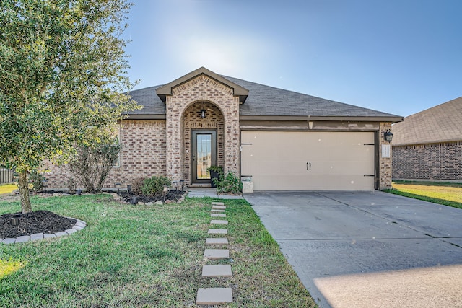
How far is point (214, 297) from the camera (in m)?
2.20
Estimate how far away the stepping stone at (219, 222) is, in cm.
474.2
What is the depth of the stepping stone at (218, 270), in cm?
268.6
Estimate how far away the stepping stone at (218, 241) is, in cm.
360.3
